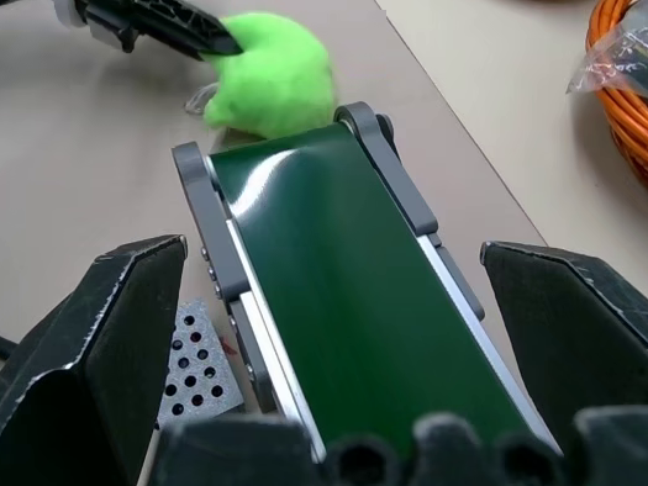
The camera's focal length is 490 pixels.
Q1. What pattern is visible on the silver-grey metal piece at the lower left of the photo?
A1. The metal piece has a pattern of round, dark holes.

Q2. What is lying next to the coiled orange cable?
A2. A clear plastic bag is lying against the coiled orange cable.

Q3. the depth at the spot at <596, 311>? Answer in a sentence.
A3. From the lens, the spot at <596, 311> is about 2.7 in away.

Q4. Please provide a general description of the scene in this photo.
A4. A small conveyor with a smooth green surface stands on a pale tabletop, viewed from between the dark jaws of a gripper. A bright green, fuzzy object lies near the far end of the conveyor, with a black mechanical part reaching towards it. A coil of orange cable is partly visible in the upper right corner.

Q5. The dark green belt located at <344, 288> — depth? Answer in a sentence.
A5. The range from the camera to the dark green belt located at <344, 288> is 8.5 in.

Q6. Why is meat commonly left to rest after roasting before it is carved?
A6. Resting allows the meat to retain more of its juices when it is carved.

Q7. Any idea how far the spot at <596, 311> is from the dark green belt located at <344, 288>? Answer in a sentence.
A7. The direct distance between the spot at <596, 311> and the dark green belt located at <344, 288> works out to 5.9 in.

